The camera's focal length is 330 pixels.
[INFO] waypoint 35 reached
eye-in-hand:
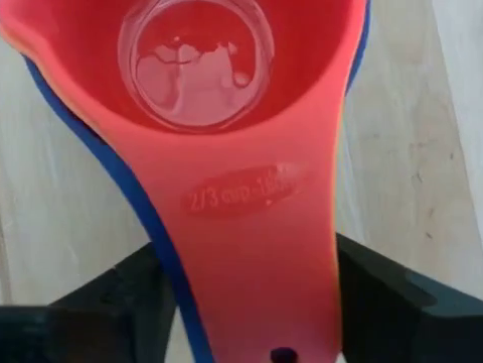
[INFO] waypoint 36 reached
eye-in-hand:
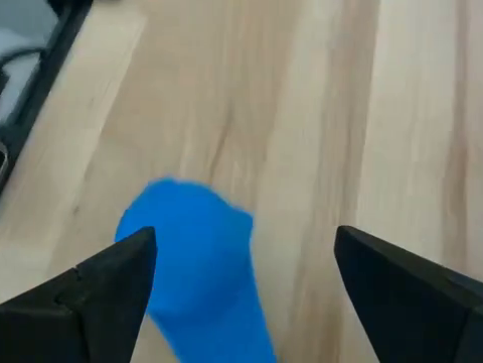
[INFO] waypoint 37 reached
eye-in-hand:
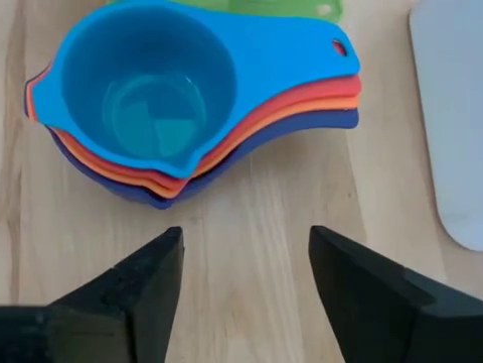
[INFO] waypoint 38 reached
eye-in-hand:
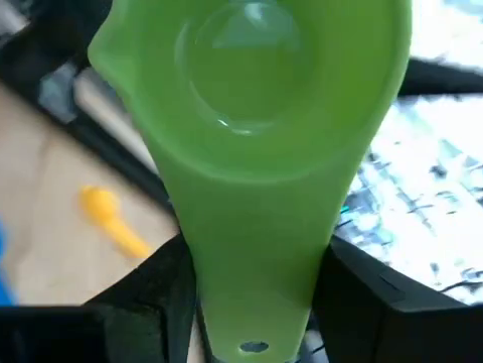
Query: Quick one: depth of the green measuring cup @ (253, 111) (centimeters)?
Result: 7.8
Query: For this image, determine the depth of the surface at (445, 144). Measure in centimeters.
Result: 347.5
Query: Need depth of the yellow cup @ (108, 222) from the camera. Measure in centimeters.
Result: 41.2
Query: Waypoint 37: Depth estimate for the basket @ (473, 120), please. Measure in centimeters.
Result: 18.0
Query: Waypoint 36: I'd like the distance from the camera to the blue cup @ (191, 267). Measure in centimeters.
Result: 13.1
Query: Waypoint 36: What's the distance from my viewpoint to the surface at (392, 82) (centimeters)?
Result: 18.1
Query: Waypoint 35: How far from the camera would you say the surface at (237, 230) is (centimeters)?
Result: 6.9
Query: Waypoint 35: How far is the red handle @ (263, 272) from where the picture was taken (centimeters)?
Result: 7.2
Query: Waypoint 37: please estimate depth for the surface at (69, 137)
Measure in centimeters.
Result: 10.7
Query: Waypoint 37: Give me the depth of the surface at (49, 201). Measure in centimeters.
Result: 15.6
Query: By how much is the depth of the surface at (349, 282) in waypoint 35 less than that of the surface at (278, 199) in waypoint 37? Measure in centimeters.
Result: 10.0
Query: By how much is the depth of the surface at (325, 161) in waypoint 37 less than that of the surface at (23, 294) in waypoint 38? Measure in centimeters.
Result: 6.1
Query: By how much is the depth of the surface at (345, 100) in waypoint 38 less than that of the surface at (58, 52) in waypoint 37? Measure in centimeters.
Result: 4.0
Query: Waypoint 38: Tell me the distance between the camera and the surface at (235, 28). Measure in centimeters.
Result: 7.2
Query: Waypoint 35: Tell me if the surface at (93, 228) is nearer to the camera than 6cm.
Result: No.
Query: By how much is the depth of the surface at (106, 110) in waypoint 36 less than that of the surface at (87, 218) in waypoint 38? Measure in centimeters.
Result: 20.0
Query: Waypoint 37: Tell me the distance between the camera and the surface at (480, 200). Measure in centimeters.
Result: 17.5
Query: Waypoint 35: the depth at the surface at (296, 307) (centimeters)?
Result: 7.5
